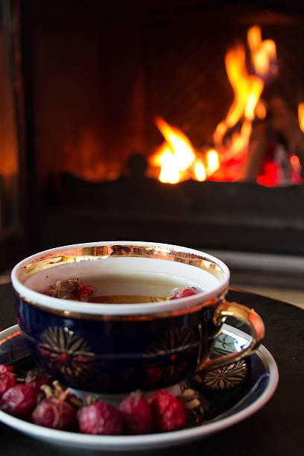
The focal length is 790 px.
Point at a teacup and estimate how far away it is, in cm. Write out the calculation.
Location: (126, 326)
Opposite edges: (16, 311), (262, 322)
Span in the image = √((262 - 16)² + (322 - 311)²) = 246 px
True span ≈ 11.2 cm
Distance = focal length × true span / span in the image = 790 × 11.2 / 246 = 36.0 cm
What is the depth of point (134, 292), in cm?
41.8
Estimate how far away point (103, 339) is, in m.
0.348
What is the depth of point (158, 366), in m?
0.358
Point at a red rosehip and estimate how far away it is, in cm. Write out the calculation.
Location: (55, 414)
Opposite edges: (34, 410), (76, 419)
Span in the image = √((76 - 34)² + (419 - 410)²) = 43 px
True span ≈ 1.9 cm
Distance = focal length × true span / span in the image = 790 × 1.9 / 43 = 34.9 cm
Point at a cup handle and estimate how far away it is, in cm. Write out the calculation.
Location: (247, 320)
Opposite edges: (196, 373), (249, 308)
Span in the image = √((249 - 196)² + (373 - 308)²) = 84 px
True span ≈ 3.9 cm
Distance = focal length × true span / span in the image = 790 × 3.9 / 84 = 36.7 cm
